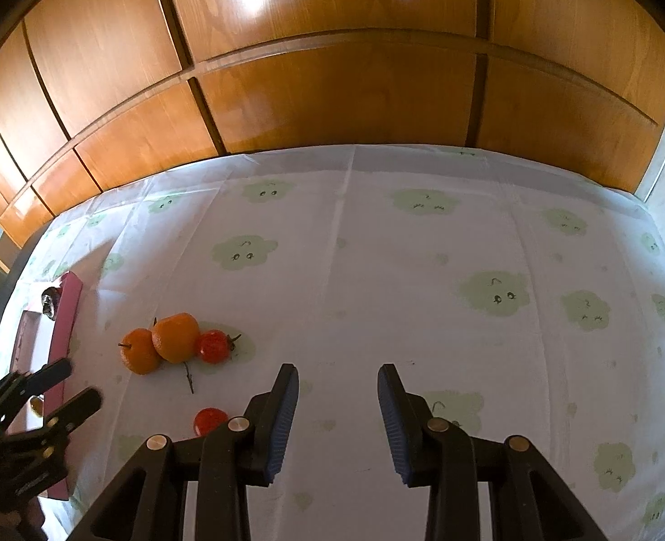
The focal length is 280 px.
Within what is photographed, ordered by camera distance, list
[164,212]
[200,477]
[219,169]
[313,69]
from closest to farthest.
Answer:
[200,477]
[313,69]
[164,212]
[219,169]

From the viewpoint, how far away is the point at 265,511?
12.6 centimetres

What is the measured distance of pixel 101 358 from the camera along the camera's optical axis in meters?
0.206

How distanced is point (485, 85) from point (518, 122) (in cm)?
7.2

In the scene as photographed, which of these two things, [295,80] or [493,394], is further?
[295,80]

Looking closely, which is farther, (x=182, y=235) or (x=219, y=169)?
(x=219, y=169)

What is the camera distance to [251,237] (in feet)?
0.895

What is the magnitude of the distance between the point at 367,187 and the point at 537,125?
10.87 inches

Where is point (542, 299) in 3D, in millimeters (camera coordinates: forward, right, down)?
(192, 184, 21)

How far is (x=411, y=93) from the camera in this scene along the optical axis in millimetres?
297

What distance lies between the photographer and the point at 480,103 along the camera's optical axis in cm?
28.2

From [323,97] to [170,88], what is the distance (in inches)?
9.50

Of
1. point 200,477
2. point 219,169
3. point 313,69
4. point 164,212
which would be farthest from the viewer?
point 219,169

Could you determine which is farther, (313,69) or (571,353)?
(313,69)

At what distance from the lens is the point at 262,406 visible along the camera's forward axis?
3.32 inches

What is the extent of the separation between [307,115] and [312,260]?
0.233m

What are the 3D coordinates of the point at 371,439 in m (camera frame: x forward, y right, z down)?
(0.153, 0.025, 0.107)

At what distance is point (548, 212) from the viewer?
0.822 ft

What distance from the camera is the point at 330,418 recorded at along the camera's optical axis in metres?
0.164

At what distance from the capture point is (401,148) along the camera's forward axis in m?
0.338

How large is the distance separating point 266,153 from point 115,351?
1.045 ft

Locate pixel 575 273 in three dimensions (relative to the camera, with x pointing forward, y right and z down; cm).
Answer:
(20.1, 24.4, -0.5)

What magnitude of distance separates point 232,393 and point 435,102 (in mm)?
393
